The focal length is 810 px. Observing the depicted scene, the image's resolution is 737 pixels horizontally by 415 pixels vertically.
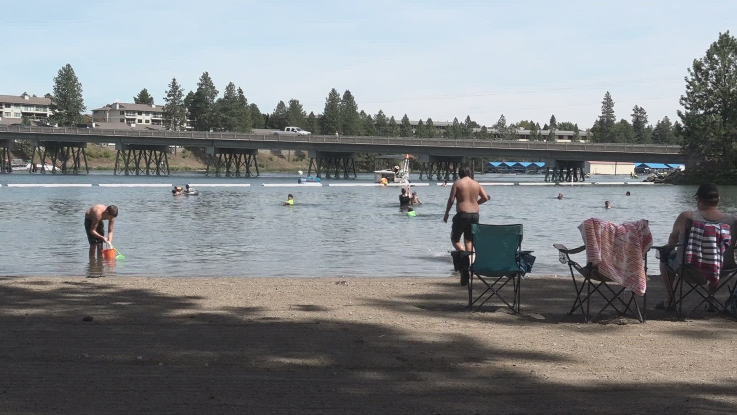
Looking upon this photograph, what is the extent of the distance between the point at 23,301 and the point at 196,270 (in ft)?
19.5

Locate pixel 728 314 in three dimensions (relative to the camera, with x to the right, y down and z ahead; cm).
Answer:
(415, 123, 932)

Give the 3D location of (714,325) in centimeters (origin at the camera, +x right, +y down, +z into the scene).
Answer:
(378, 129, 884)

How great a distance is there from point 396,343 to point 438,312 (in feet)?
6.68

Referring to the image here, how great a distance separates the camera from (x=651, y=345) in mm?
7793

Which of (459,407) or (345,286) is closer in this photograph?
(459,407)

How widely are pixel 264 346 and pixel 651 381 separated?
3.36 meters

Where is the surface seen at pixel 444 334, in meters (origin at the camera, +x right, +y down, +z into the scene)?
(0.77, 1.28, 8.16)

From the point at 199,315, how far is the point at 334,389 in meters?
3.47

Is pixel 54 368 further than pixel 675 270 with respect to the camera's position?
No

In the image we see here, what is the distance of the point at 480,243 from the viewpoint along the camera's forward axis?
9273mm

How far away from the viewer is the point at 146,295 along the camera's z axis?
1063 cm

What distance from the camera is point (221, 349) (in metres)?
7.29

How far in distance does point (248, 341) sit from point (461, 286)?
16.6ft

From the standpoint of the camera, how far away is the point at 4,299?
9.98 metres

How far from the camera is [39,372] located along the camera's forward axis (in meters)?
6.32

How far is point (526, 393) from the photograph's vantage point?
19.7 ft

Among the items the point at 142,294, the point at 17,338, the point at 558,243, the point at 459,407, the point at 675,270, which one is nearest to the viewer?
the point at 459,407

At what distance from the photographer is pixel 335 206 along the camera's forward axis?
4316 centimetres

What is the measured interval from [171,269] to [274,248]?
4.97 meters

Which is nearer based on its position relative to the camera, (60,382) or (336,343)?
(60,382)

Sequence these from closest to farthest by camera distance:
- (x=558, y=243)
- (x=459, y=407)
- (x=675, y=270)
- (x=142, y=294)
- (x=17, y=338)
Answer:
(x=459, y=407) < (x=17, y=338) < (x=675, y=270) < (x=142, y=294) < (x=558, y=243)

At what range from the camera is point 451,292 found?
1138cm
